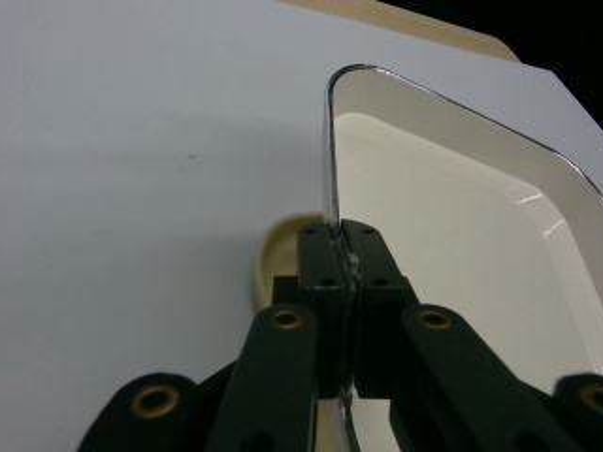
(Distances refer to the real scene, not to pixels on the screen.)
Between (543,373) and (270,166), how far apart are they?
161 millimetres

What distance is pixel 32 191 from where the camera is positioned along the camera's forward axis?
162mm

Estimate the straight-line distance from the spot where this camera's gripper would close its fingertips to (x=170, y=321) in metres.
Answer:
0.081

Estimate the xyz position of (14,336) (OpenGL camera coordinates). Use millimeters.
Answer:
(-95, -36, -134)

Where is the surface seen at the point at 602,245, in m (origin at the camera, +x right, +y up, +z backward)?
(0.141, -0.009, -0.191)

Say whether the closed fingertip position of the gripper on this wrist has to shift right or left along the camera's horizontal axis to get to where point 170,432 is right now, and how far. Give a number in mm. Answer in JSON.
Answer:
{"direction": "left", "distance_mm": 26}

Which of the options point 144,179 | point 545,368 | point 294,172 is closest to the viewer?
point 545,368

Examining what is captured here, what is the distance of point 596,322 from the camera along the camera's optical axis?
0.587 feet

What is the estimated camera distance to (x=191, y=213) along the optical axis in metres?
0.190

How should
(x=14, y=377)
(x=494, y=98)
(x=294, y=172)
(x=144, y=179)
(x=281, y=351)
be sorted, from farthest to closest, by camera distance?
(x=494, y=98) → (x=294, y=172) → (x=144, y=179) → (x=14, y=377) → (x=281, y=351)

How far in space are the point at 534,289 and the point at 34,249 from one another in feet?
0.667

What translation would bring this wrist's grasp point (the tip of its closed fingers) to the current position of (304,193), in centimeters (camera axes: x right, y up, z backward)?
(-0.8, 2.6, -11.8)

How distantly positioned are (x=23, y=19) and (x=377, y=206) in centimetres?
20.1

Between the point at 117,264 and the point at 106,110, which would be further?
the point at 106,110

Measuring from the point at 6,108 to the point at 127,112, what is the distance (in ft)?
0.164

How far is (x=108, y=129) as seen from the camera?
0.636ft

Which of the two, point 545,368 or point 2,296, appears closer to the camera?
point 2,296

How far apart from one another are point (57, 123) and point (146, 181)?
46mm

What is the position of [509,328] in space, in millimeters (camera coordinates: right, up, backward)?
(83, -41, -163)

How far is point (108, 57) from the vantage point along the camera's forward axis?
219 mm

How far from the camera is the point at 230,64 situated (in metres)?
0.263

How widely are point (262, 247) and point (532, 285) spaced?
0.393ft

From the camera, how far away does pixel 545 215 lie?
0.204m

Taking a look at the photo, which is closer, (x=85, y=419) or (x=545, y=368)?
(x=85, y=419)

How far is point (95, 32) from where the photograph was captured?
8.82 inches

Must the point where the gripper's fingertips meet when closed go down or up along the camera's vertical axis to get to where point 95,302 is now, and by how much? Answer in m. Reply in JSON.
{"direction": "down", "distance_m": 0.021}

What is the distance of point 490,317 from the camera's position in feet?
0.531
